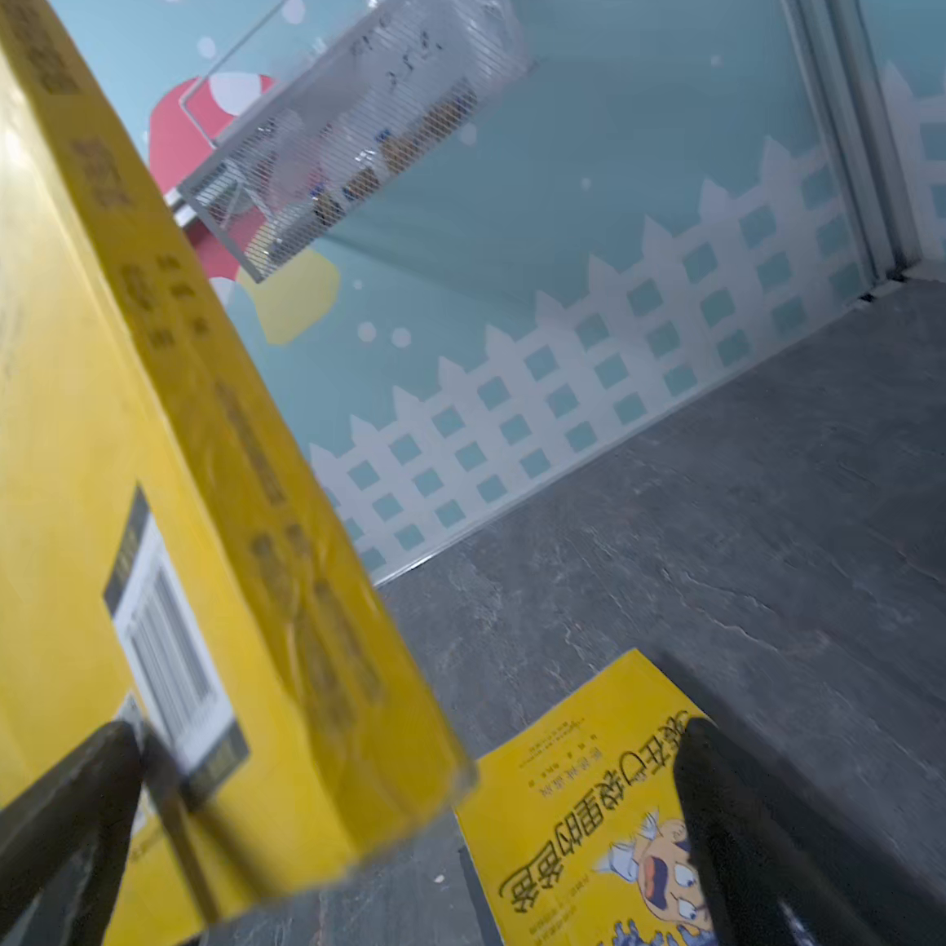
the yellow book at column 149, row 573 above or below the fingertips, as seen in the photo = Above.
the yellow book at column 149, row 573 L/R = Left.
